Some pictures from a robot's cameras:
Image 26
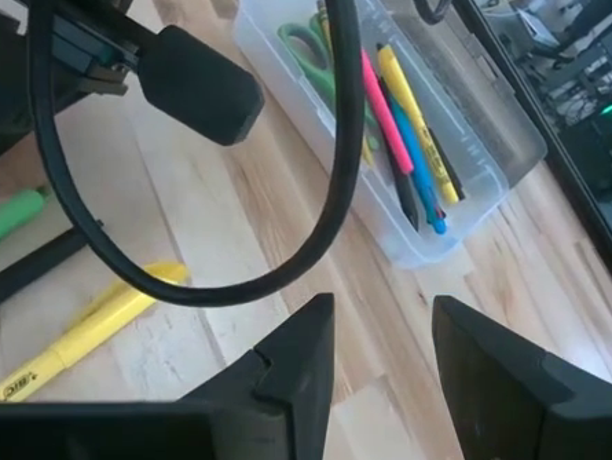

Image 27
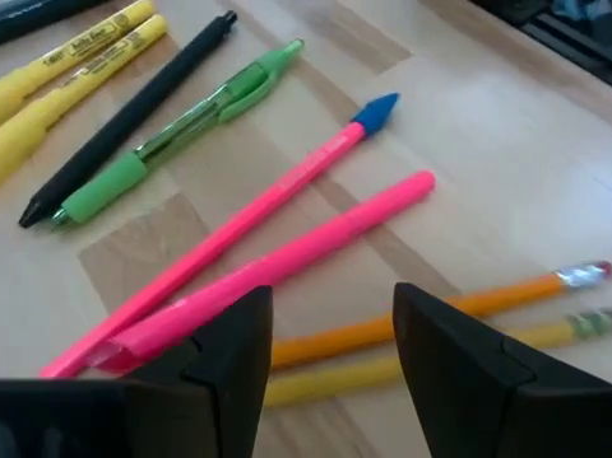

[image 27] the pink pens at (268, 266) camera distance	5.6 inches
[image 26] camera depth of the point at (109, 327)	7.4 inches
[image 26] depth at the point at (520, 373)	2.5 inches
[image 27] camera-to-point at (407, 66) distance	7.9 inches
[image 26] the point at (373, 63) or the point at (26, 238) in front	the point at (26, 238)
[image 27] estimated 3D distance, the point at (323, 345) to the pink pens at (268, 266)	1.3 inches
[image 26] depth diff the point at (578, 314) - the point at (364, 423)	6.3 inches
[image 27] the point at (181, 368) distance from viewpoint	2.5 inches
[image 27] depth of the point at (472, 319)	3.3 inches
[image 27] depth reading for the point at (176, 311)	5.3 inches
